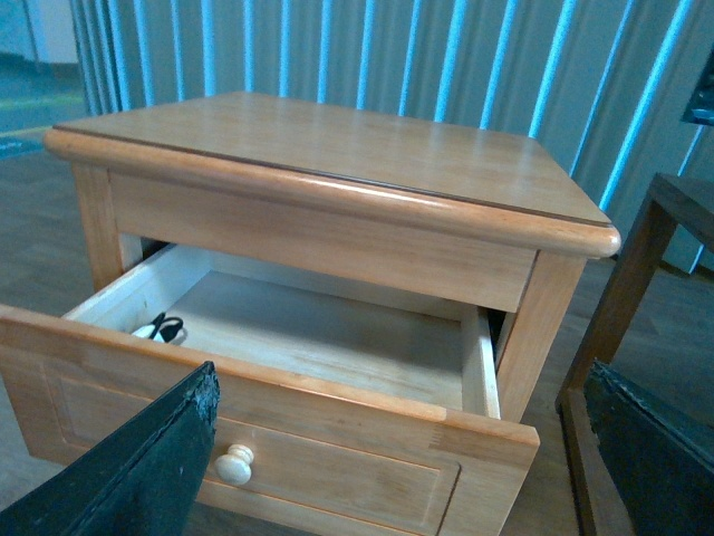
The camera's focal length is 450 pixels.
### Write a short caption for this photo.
Wooden table with an open drawer

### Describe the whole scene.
A light brown wooden table stands on a grey floor with its wide drawer pulled open, showing a pale interior that is mostly empty except for a small black and white object near the left side. Behind it hangs a blue-grey curtain or ribbed panel with bright vertical streaks, and part of a dark frame stands to the right. Two dark gripper fingers reach in from the lower left and lower right.

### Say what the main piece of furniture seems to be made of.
It seems to be made of light brown wood.

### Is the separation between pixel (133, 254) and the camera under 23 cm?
No.

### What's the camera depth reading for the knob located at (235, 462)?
29.4 cm.

